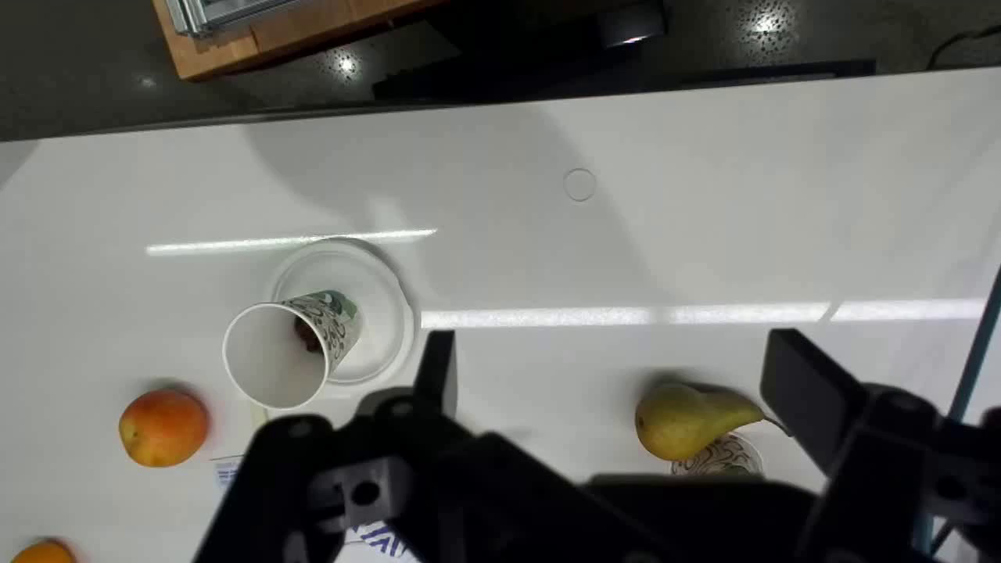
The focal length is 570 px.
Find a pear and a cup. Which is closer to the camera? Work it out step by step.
Pear: at (686, 415), depth ~ 48.0 cm
Cup: at (290, 338), depth ~ 53.4 cm
Compare the depths: 48.0 < 53.4
Answer: pear
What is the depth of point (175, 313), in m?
0.589
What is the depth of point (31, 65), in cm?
139.2
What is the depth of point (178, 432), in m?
0.562
